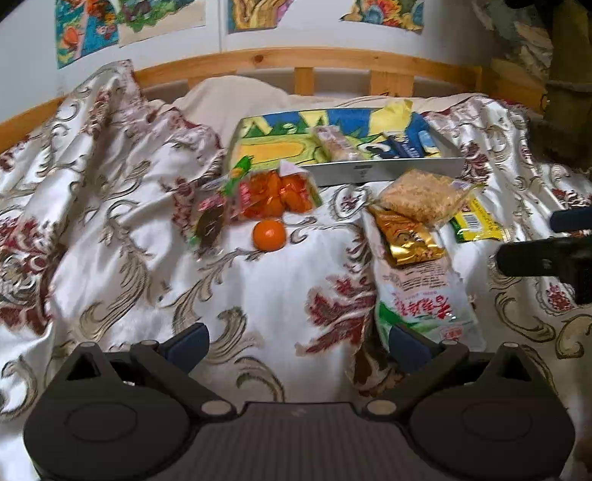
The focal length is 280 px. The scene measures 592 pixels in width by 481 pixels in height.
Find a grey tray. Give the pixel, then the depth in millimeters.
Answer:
(380, 170), 360 millimeters

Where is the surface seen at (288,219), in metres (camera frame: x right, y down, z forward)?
(-0.009, -0.025, 0.336)

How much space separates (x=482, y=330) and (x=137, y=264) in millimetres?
296

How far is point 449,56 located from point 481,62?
123mm

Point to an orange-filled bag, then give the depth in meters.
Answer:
(276, 193), 0.324 meters

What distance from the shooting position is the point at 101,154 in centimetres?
37.8

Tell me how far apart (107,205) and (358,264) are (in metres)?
0.264

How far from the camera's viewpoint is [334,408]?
0.187ft

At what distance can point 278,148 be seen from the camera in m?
0.478

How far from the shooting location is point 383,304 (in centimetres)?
19.0

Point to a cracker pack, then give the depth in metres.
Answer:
[425, 195], 0.289 metres

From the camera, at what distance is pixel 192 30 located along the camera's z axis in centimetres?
54.9

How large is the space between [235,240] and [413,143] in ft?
1.196

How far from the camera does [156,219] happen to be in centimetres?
27.2

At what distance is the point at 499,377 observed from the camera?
59 mm

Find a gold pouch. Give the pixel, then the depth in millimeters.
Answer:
(406, 239), 240 millimeters

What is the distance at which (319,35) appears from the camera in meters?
0.591

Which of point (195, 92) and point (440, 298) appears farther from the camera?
point (195, 92)

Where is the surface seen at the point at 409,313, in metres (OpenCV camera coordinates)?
(0.090, 0.057, 0.205)

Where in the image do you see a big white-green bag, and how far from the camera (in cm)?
[423,298], 21.1 cm

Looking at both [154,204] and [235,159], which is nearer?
[154,204]

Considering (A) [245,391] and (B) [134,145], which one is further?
(B) [134,145]
